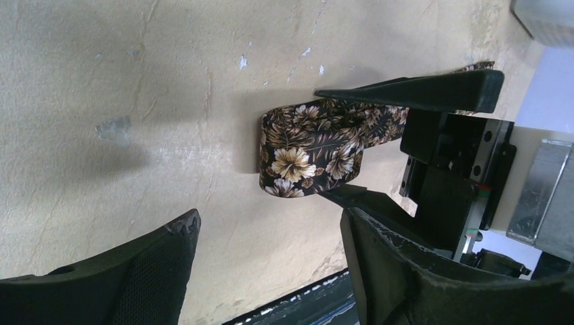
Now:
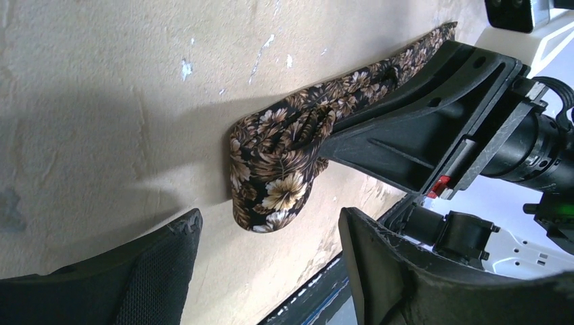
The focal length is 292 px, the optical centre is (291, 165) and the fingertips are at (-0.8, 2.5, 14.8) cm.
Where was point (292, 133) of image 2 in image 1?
[317, 125]
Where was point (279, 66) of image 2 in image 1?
[313, 72]
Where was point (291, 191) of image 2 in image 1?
[295, 165]
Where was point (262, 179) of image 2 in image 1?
[272, 145]
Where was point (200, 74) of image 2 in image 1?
[251, 67]
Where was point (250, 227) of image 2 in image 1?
[264, 186]
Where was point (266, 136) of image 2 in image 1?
[300, 124]
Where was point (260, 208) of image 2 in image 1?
[270, 170]
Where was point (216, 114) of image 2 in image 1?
[259, 99]
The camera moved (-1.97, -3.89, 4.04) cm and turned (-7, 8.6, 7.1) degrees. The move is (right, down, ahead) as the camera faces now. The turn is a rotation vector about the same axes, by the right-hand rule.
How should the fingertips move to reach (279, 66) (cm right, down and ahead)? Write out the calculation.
Match in image 1: (313, 72)
Lens distortion: small
Corrected for the turn = (313, 72) rotated by (7, -8.6, -7.1) degrees = (255, 31)
Disparity in y = 31 - 66 = -35 px
Pixels from centre = 31 - 165 = -134 px
Depth = (focal length × move down - pixels from centre × move ahead) / disparity = (292 × (-3.89) - (-134) × 4.04) / (-35) = (-1135.88 - (-541.36)) / (-35) = -594.52 / (-35) = 17.0 cm
Right of the camera = (x - centre x) × depth / focal length = (279 - 291) × 17.0 / 292 = -0.7 cm
Down from the camera = (y - centre y) × depth / focal length = (66 - 165) × 17.0 / 292 = -5.8 cm
From the fingertips = (right, down, depth) - fingertips = (-0.7, -5.8, 17.0) - (-0.8, 2.5, 14.8) = (0.1, -8.3, 2.2) cm
Between the fingers? no
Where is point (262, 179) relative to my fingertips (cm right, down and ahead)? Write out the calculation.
Match in image 1: (272, 145)
Lens distortion: small
Corrected for the turn = (272, 145) rotated by (7, -8.6, -7.1) degrees = (222, 113)
Disparity in y = 113 - 179 = -66 px
Pixels from centre = 113 - 165 = -52 px
Depth = (focal length × move down - pixels from centre × move ahead) / disparity = (292 × (-3.89) - (-52) × 4.04) / (-66) = (-1135.88 - (-210.08)) / (-66) = -925.8 / (-66) = 14.0 cm
Right of the camera = (x - centre x) × depth / focal length = (262 - 291) × 14.0 / 292 = -1.4 cm
Down from the camera = (y - centre y) × depth / focal length = (179 - 165) × 14.0 / 292 = 0.7 cm
From the fingertips = (right, down, depth) - fingertips = (-1.4, 0.7, 14.0) - (-0.8, 2.5, 14.8) = (-0.6, -1.8, -0.8) cm
Between the fingers? maybe
